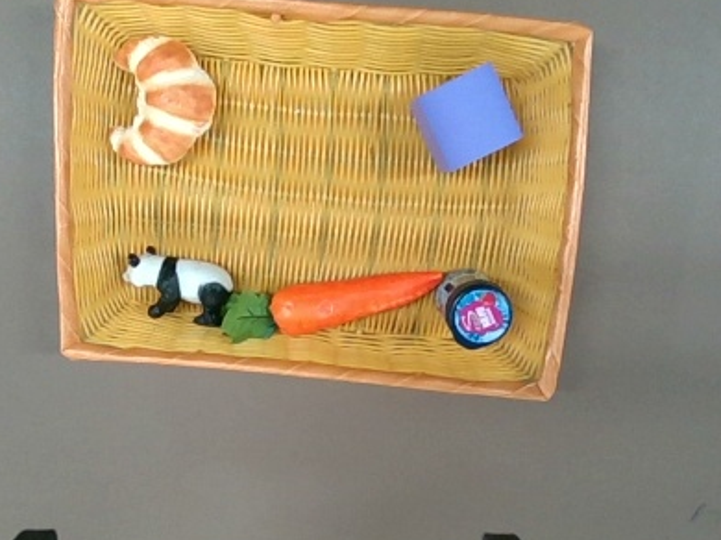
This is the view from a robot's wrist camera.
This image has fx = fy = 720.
Hey, can you tell me if the basket at x=311, y=182 is wider than 0.16 m?
Options: No | Yes
Yes
Given the croissant, is the basket at x=311, y=182 left or right of it in the image?
Options: left | right
right
Down or up: in the picture, where is the croissant compared with the basket at x=311, y=182?
Options: down | up
up
Toward the croissant, does the panda need to move up or down in the image?
Options: up | down
up
